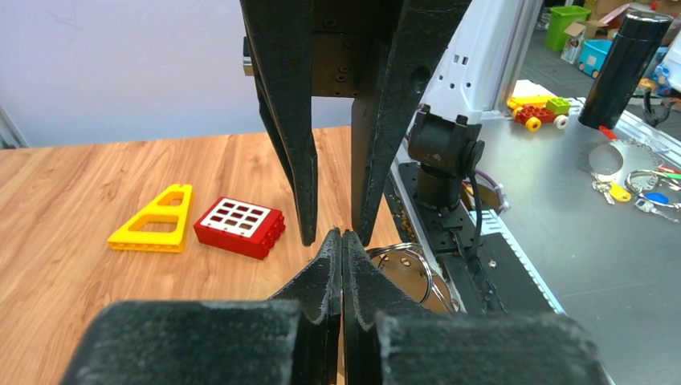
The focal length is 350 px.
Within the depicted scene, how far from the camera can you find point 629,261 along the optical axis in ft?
1.446

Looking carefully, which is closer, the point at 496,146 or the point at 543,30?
the point at 496,146

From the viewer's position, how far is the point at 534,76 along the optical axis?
10.237 feet

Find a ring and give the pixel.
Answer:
[408,267]

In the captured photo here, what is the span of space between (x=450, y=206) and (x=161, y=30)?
0.581m

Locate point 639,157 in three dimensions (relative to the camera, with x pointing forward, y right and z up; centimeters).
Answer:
(62.0, 52.9, 6.9)

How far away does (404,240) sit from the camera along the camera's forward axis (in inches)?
18.82

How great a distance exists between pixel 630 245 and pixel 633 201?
108 millimetres

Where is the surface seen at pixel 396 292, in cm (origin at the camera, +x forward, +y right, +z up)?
(8.4, 1.2, -2.3)

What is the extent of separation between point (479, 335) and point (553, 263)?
0.481m

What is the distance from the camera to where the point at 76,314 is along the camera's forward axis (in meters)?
0.378

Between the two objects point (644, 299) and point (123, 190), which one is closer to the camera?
point (644, 299)

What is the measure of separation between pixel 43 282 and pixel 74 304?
0.200 feet

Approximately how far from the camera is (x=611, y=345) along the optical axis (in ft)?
1.162

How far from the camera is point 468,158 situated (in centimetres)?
43.0

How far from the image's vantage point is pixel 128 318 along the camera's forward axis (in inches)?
1.29

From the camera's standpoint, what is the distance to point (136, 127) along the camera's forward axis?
71.4 cm

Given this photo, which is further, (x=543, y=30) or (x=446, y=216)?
(x=543, y=30)
